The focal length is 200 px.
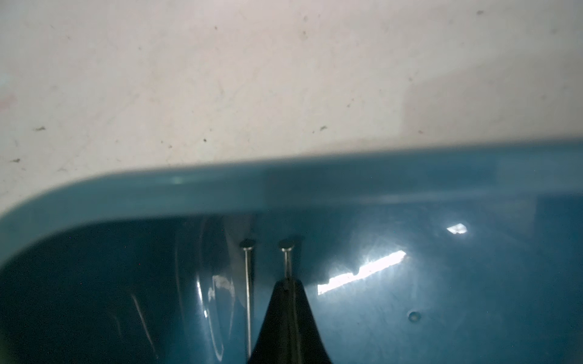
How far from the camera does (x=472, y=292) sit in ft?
0.305

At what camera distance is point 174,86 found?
0.088m

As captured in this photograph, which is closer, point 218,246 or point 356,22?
point 356,22

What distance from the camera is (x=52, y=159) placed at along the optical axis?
99 mm

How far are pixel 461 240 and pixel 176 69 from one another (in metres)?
0.140

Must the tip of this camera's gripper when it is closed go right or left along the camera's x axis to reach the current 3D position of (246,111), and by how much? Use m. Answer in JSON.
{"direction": "left", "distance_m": 0.018}

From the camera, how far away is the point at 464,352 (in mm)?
100

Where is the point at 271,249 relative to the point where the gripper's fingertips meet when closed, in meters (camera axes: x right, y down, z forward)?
(-0.009, -0.018, 0.003)

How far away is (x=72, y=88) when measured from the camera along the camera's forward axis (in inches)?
3.60

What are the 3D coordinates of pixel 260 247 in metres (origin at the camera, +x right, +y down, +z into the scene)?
(-0.014, 0.031, 0.099)

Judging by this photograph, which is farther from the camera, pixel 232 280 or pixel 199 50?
pixel 232 280

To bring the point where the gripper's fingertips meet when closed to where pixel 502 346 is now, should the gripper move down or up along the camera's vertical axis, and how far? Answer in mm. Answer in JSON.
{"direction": "down", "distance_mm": 25}

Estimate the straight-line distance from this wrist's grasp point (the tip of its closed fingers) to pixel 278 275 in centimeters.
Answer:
0.9

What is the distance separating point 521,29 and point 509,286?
0.322 ft

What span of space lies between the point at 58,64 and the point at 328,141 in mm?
123

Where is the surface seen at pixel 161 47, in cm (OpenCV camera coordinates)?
(-5.3, -5.1, 8.5)

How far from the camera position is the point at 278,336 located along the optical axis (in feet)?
0.210

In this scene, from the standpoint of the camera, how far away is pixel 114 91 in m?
0.090

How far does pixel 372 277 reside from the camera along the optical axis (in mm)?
95

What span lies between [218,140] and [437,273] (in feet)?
0.373

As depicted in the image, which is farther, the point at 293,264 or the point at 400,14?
the point at 293,264

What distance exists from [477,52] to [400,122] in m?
0.034

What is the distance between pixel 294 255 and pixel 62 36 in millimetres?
136

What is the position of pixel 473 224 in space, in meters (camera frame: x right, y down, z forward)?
(0.078, 0.018, 0.086)

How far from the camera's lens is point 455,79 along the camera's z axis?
78mm
